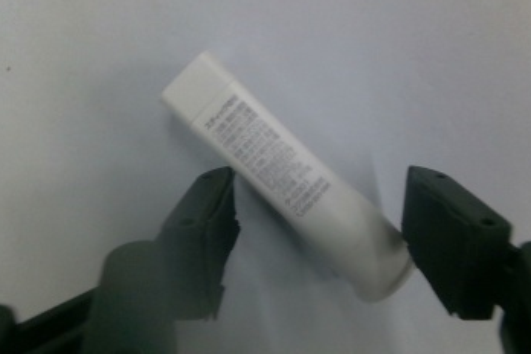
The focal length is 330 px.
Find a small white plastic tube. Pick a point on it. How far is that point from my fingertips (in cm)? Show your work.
Where the fingertips would meet: pixel (315, 189), depth ≈ 11.2 cm
Small white plastic tube: pixel (342, 226), depth ≈ 9.8 cm
Ahead = object depth − fingertip depth = 9.8 − 11.2 = -1.4 cm
Right of the fingertips ≈ 0.7 cm
Down from the fingertips ≈ 1.0 cm
Distance = √(ahead² + right² + down²) = √((-1.4)² + 0.7² + 1.0²) = 1.9 cm
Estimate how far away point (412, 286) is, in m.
0.129
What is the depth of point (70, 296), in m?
0.110
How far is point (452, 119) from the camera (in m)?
0.127
